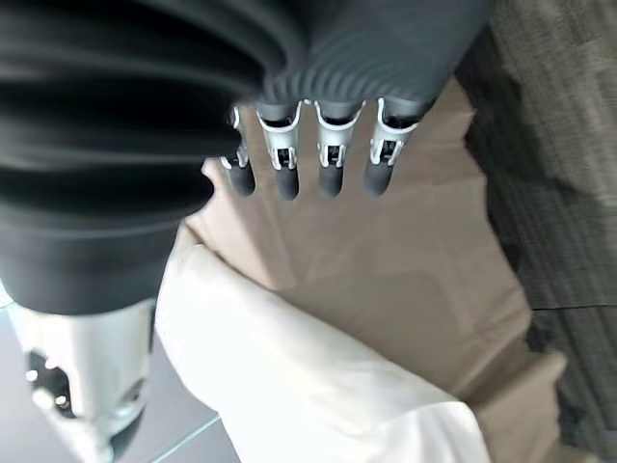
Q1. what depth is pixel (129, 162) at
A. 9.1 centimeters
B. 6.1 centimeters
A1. B

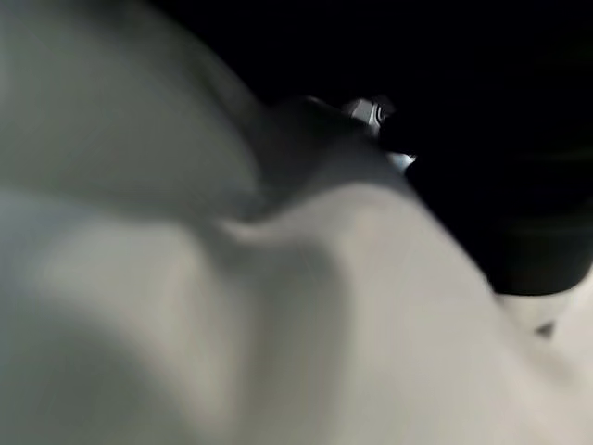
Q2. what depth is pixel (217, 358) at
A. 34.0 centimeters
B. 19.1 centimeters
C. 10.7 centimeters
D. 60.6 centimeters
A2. C

